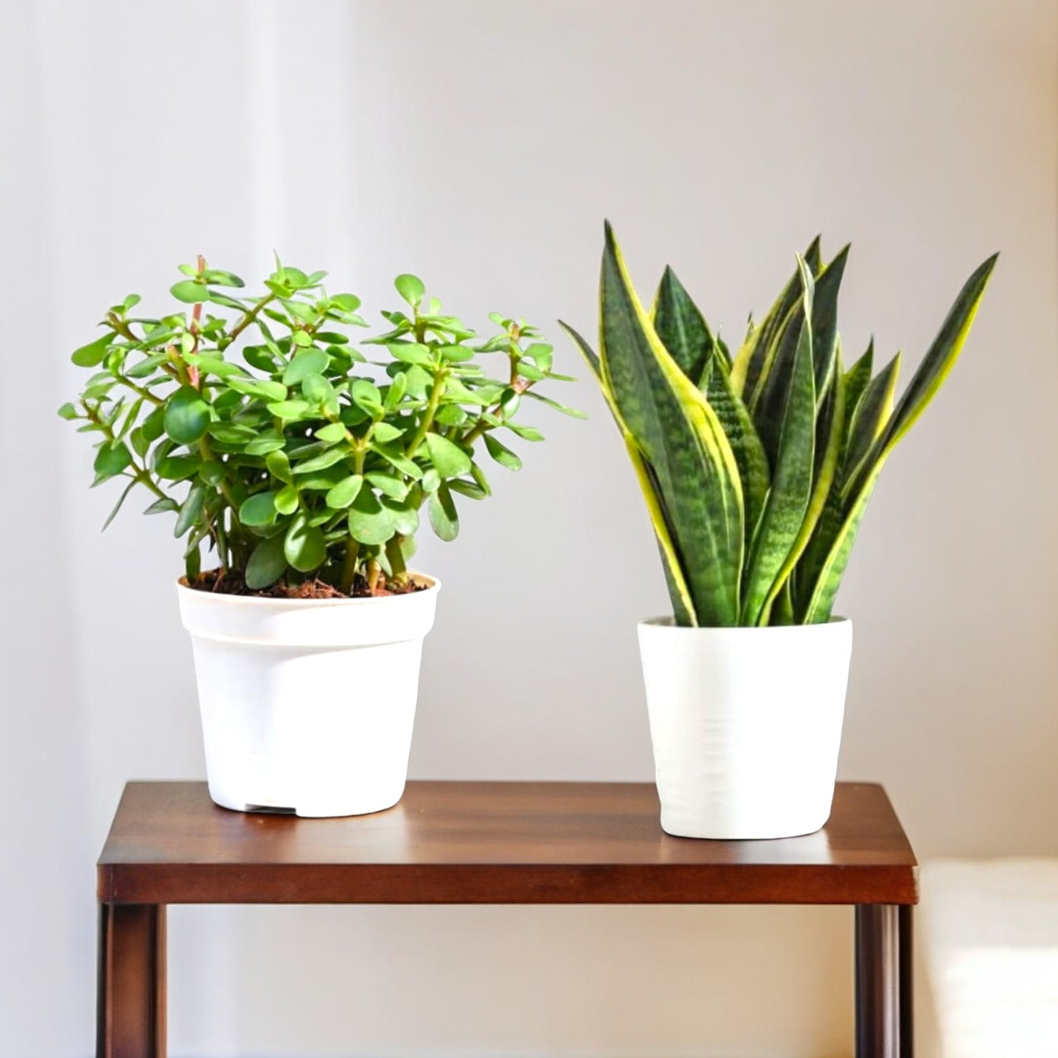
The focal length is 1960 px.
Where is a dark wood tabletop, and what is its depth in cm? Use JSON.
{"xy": [492, 851], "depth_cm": 103.8}
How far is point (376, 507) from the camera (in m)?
1.021
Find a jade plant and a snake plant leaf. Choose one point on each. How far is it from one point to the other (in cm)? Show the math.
Jade plant: pixel (304, 422), depth ~ 105.5 cm
Snake plant leaf: pixel (676, 442), depth ~ 102.0 cm
Difference across the image ~ 19.8 cm
Depth difference = 105.5 - 102.0 = 3.5 cm
Straight-line distance = sqrt(difference across the image**2 + depth difference**2) = sqrt(19.8**2 + 3.5**2) = 20.1 cm
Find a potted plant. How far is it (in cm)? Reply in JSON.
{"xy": [753, 529], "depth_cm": 104.5}
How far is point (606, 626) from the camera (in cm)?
136.8
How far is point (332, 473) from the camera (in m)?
1.025
